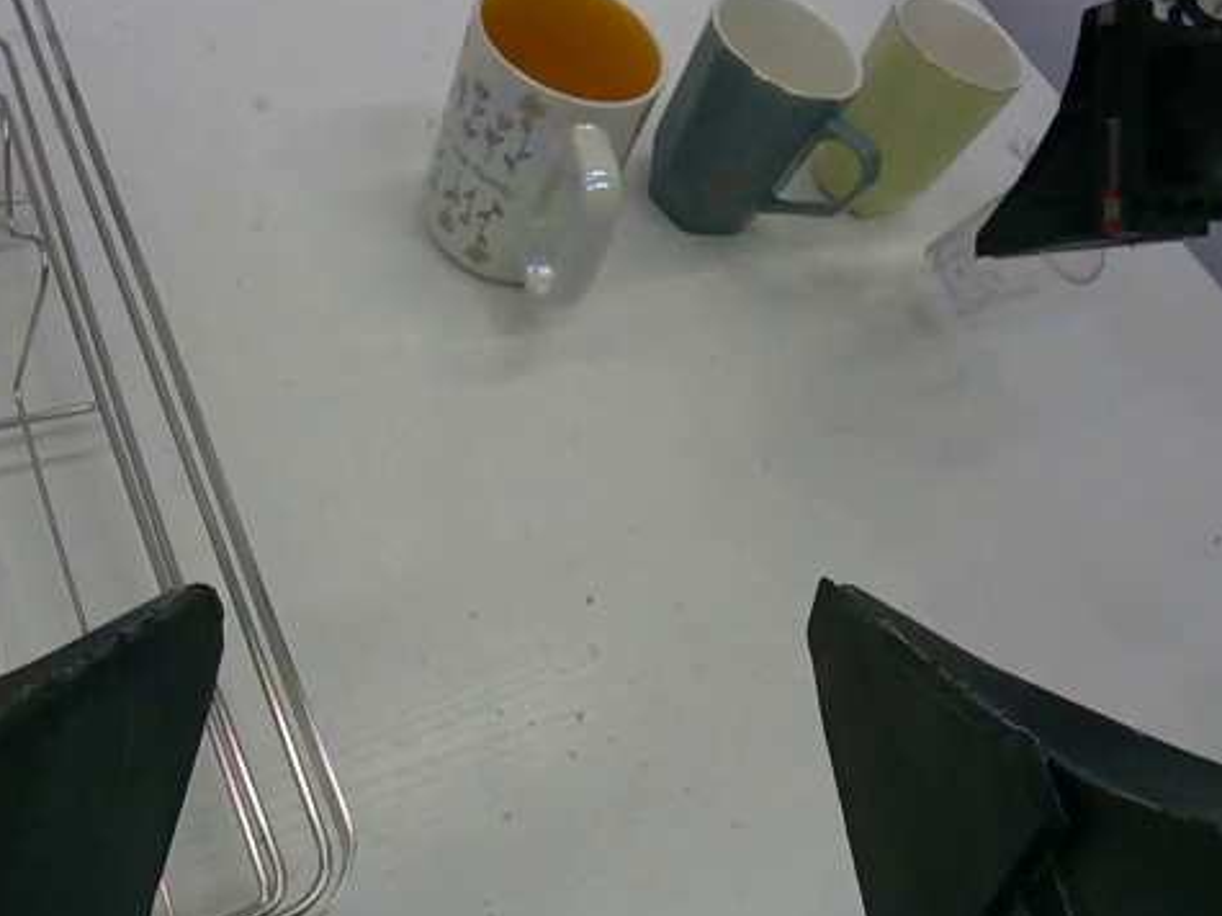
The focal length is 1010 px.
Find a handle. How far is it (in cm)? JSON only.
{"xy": [577, 209], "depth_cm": 41.4}
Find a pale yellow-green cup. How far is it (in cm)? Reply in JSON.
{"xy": [942, 68], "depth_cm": 52.8}
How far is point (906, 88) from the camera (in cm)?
54.7
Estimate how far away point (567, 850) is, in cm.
37.3
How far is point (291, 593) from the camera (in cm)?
39.0
